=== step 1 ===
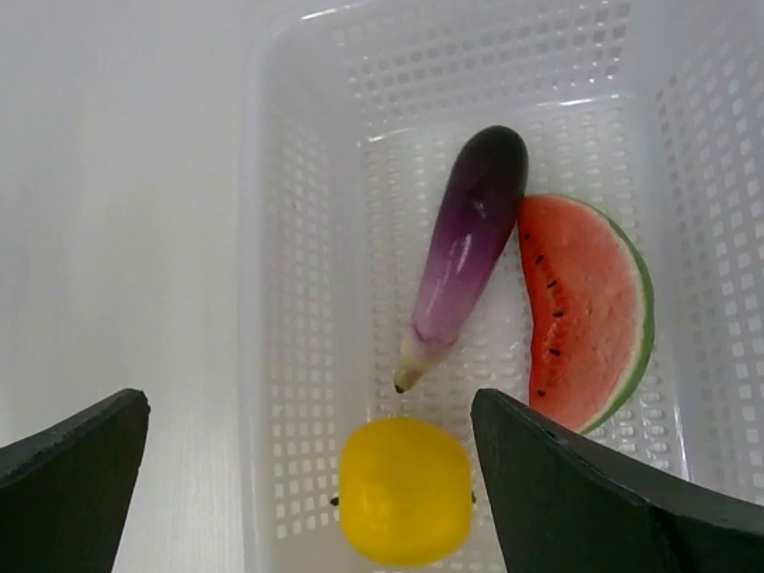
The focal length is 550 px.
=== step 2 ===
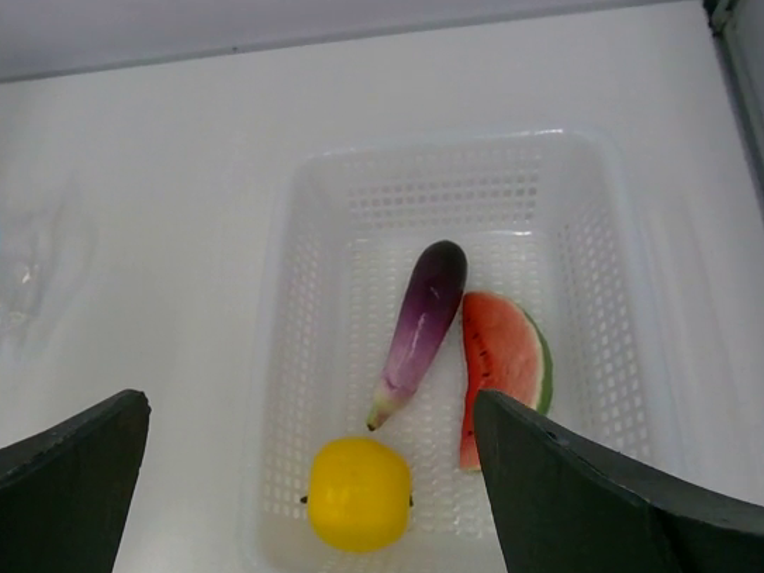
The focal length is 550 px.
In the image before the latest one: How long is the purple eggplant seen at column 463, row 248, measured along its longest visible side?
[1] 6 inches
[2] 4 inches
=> [1] 6 inches
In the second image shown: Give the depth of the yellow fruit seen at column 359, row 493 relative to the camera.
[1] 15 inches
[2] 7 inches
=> [1] 15 inches
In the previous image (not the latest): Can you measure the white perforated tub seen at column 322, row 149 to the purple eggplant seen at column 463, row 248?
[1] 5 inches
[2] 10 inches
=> [1] 5 inches
